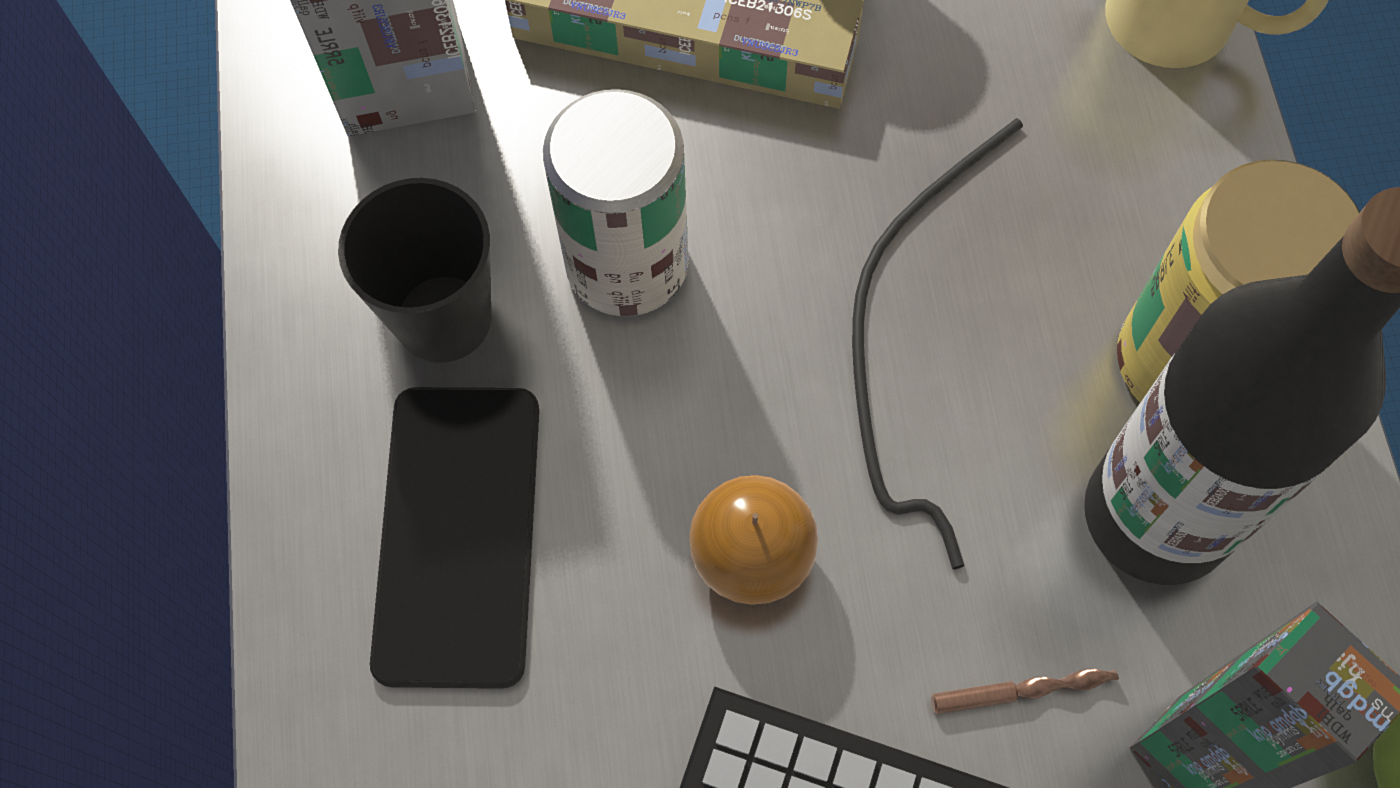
Operator: For this image, determine the depth of the can located at (619,200). Answer in inches.
Robot: approximately 27.8 inches
Operator: How much distance separates the camera from point (207,262)? Answer in inches.
Robot: approximately 55.3 inches
Operator: Depth to the cup located at (422,265), please. Answer in inches.
Robot: approximately 31.9 inches
Operator: I'd like the distance from the camera to the bottle located at (1251,408). Answer in inches.
Robot: approximately 22.8 inches
Operator: Length of the straight line joining the bottle located at (1251,408) and point (1151,725)? Answer in inches.
Robot: approximately 8.5 inches
Operator: If I'm looking through this camera, how far away is point (1151,725)? Answer in inches.
Robot: approximately 28.8 inches
Operator: Please report the distance between the lens and point (808,74). Answer in inches.
Robot: approximately 33.1 inches
Operator: What's the z-distance of point (465,500) from the camera? Answer in inches.
Robot: approximately 30.4 inches
